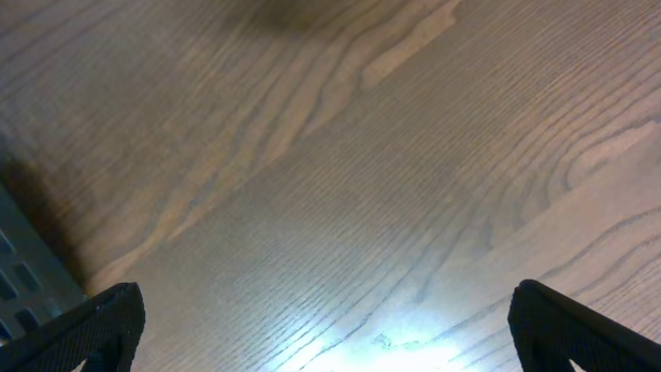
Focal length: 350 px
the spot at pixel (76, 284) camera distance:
31.4 centimetres.
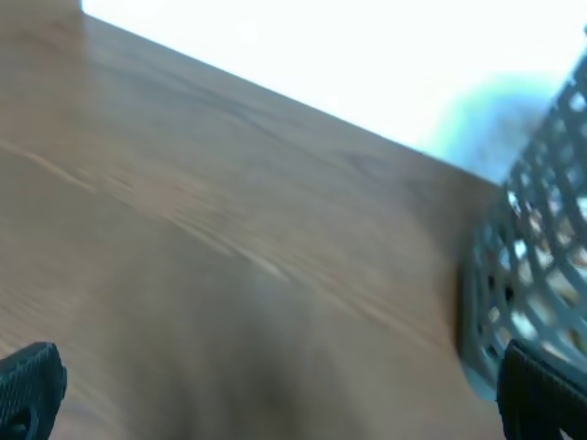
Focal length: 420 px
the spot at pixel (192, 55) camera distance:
68.0 centimetres.
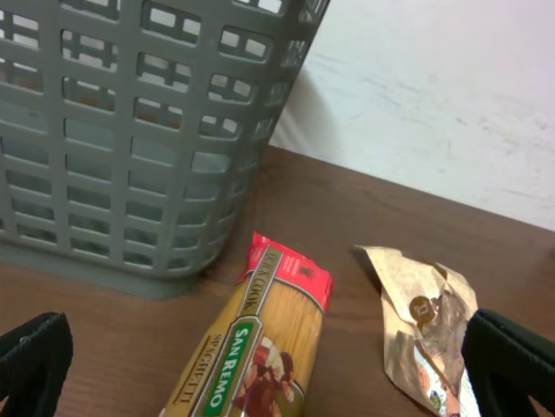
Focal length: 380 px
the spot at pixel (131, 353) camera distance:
25.9 centimetres.
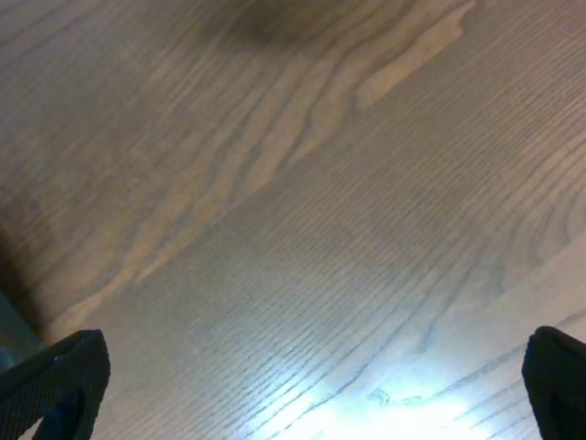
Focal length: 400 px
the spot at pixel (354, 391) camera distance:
31.2 centimetres.
